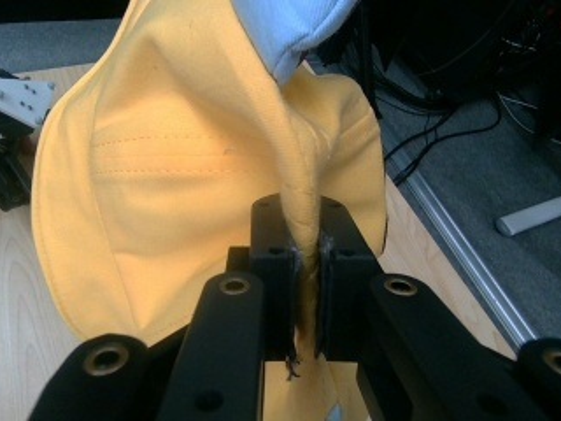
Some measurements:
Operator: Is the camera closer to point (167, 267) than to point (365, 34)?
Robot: Yes
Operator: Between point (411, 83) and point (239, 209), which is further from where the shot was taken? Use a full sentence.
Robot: Given point (239, 209) and point (411, 83), the farther one from the lens is point (411, 83).
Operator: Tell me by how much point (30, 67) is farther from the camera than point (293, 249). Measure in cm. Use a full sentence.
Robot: Point (30, 67) is farther from the camera than point (293, 249) by 113.9 cm.
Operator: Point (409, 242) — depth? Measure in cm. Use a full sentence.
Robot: Point (409, 242) appears at a camera distance of 50.6 cm.
